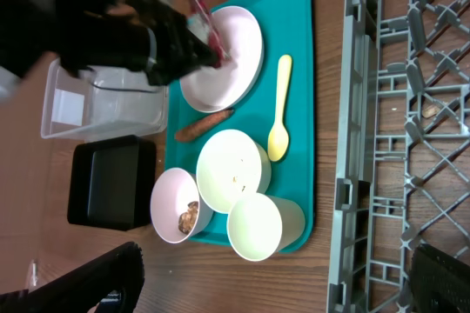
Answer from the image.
the on-screen vertical direction for getting the plate @ (215, 87) to the teal tray @ (283, 16) is up
The way the teal tray @ (283, 16) must go, vertically in the frame, to land at the dish rack @ (389, 94) is down.
Keeping the gripper fixed, to line up with it the dish rack @ (389, 94) would have to be pushed in this view to the left.
Pushing the plate @ (215, 87) to the dish rack @ (389, 94) moves it, in depth from the camera, closer
On the horizontal axis of the image, the plate @ (215, 87) is positioned relative to the gripper on the left.
